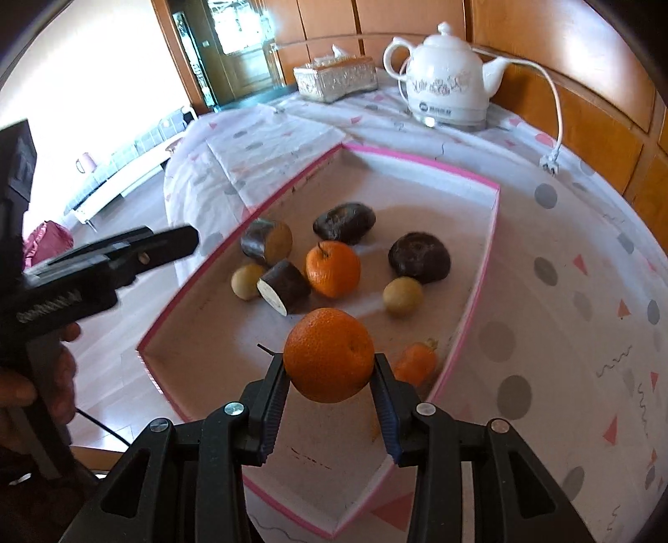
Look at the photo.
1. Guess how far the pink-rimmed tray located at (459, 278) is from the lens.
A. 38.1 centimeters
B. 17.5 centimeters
B
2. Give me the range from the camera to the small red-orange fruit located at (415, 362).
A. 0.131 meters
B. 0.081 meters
A
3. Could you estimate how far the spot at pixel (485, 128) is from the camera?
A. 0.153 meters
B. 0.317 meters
B
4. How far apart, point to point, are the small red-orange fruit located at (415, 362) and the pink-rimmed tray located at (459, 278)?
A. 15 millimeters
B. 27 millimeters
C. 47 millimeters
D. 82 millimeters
D
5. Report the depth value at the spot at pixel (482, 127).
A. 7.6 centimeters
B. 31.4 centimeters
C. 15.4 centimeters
B
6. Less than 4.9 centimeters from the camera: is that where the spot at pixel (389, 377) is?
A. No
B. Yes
A
